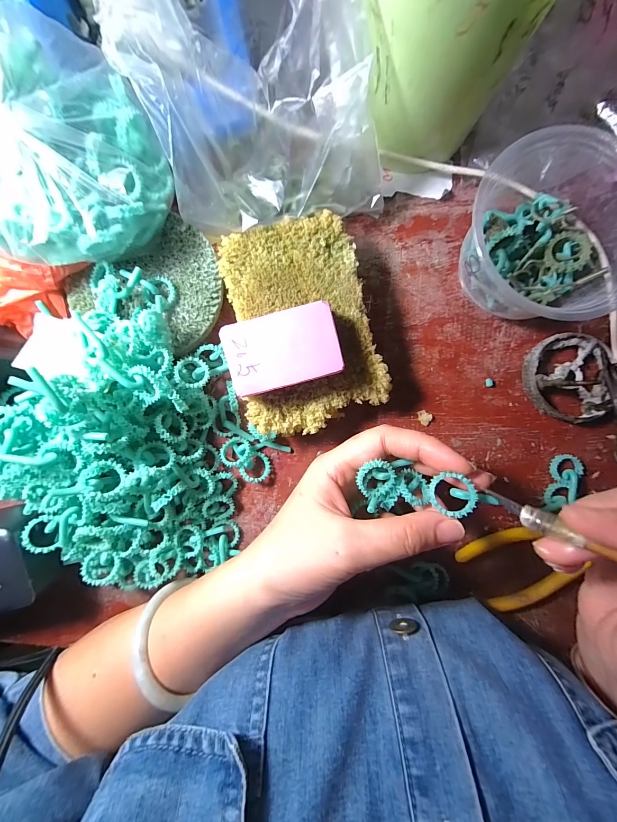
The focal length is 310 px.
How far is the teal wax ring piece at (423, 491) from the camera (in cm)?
17.6
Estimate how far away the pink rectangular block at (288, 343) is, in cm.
19.3
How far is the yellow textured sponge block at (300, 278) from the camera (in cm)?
22.3
